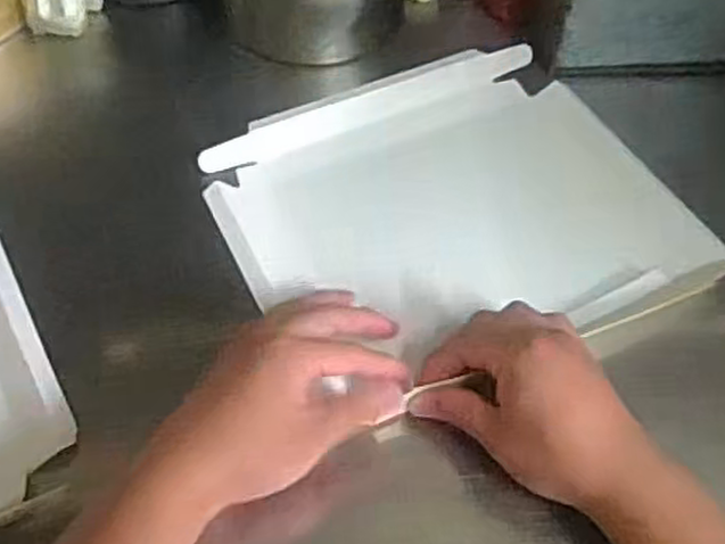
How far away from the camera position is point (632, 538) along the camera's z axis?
418 mm

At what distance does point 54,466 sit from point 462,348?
0.828ft

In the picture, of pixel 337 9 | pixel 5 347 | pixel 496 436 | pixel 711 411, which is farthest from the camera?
pixel 337 9

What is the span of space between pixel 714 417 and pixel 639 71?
317 millimetres

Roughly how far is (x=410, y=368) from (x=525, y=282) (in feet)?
0.39

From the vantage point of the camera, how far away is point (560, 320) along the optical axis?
0.51 meters

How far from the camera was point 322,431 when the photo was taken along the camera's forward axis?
0.45 meters

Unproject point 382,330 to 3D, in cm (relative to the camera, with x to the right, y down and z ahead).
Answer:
(1.3, 3.7, 51.5)

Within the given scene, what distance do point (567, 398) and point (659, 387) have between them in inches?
6.28

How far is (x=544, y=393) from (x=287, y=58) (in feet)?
1.44

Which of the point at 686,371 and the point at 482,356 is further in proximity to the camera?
the point at 686,371

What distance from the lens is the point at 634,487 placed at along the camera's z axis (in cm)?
41.7

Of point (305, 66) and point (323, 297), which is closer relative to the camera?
point (323, 297)

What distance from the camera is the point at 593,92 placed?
707 millimetres

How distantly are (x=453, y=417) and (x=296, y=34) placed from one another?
40.5 cm

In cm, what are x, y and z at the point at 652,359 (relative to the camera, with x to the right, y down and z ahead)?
(20.2, 6.0, 56.4)

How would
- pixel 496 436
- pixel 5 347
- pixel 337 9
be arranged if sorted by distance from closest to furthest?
1. pixel 496 436
2. pixel 5 347
3. pixel 337 9

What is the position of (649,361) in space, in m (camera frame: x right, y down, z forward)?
(0.200, 0.062, 0.565)

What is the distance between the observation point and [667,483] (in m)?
0.42

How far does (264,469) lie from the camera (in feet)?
1.40

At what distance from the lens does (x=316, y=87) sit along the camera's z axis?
2.507 ft

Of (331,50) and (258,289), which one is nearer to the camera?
(258,289)

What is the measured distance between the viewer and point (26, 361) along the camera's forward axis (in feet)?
1.64
